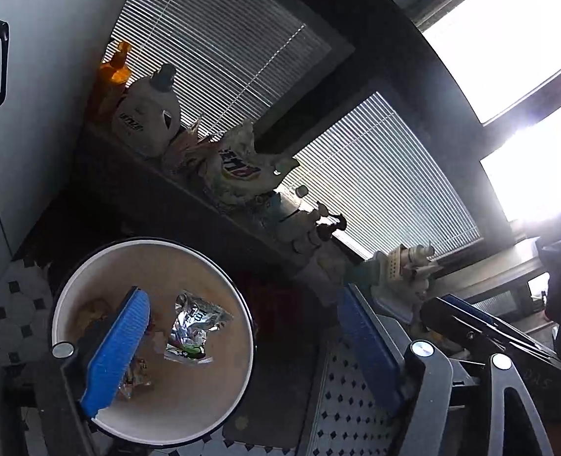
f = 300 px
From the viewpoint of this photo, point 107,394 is 6.9 cm away.
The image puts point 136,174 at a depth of 75.5 cm.
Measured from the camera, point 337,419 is 127.2 cm away.
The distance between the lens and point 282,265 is 99.3 cm.
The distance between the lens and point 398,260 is 95.8 cm.
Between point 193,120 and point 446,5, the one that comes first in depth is point 446,5.
